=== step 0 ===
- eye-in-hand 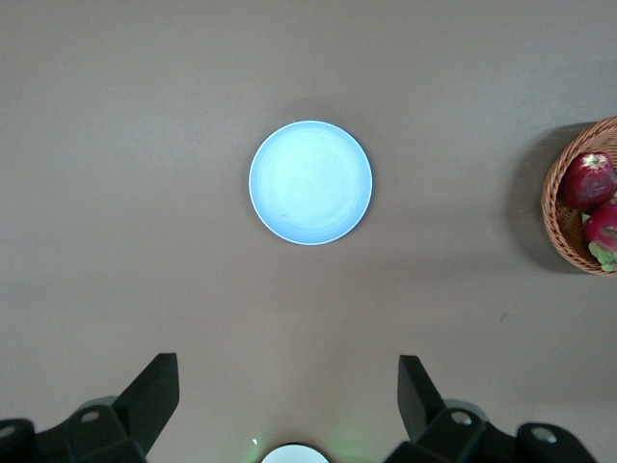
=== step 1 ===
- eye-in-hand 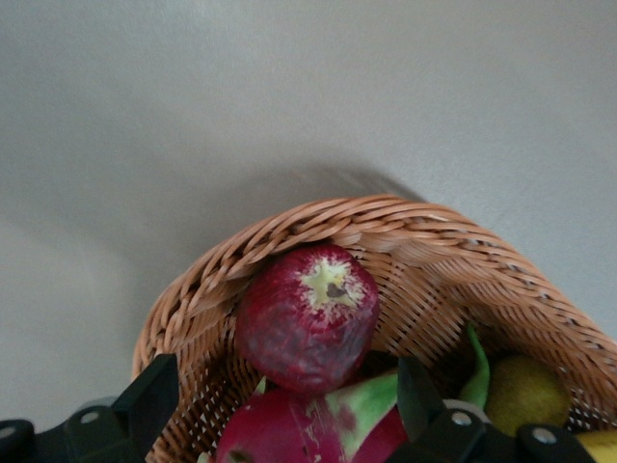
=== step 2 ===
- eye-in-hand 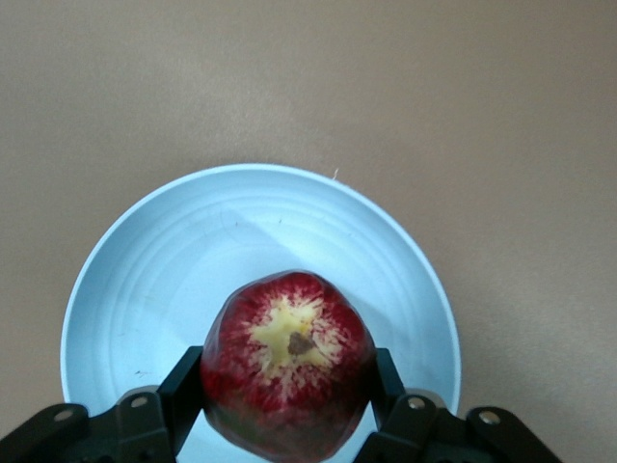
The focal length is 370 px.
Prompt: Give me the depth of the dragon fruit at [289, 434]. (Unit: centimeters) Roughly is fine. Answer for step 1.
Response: 18 cm

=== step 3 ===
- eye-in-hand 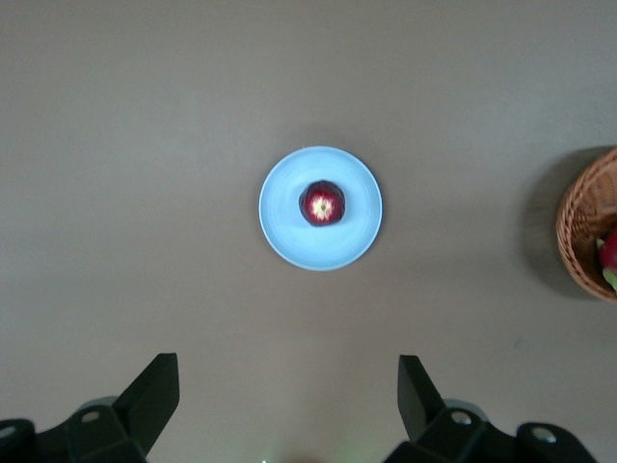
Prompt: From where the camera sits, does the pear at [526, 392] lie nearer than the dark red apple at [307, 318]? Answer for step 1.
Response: no

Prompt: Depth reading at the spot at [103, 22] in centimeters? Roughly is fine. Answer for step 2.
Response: 21 cm

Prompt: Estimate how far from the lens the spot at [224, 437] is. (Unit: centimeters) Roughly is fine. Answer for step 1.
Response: 20 cm

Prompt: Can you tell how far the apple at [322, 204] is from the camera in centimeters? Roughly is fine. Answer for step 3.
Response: 54 cm

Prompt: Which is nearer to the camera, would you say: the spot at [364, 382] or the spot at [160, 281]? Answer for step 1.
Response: the spot at [364, 382]

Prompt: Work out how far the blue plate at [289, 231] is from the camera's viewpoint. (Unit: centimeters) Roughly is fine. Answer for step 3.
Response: 63 cm

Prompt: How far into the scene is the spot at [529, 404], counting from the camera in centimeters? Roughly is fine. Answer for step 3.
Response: 67 cm

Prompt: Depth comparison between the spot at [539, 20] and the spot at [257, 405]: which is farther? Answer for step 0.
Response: the spot at [257, 405]

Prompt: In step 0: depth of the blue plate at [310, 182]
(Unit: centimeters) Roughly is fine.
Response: 62 cm

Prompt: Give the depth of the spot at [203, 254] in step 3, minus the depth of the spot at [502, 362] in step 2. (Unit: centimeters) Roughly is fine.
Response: 45 cm

